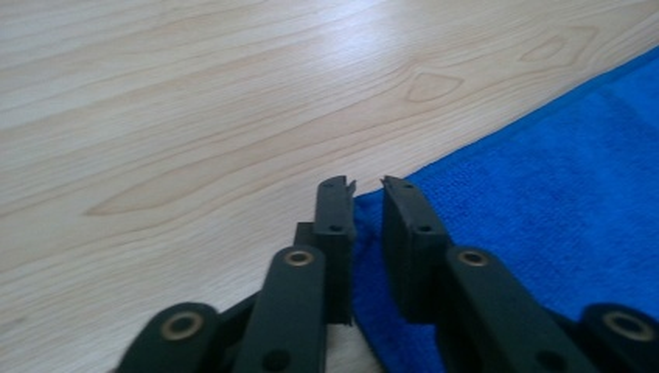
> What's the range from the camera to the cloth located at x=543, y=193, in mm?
108 millimetres.
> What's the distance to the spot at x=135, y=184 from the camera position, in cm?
11.4 centimetres.
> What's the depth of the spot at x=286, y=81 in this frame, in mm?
144 millimetres.
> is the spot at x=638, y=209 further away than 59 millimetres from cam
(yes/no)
Yes.
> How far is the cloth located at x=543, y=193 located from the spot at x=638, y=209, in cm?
3.1 centimetres.
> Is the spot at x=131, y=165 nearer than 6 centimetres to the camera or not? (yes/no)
No.
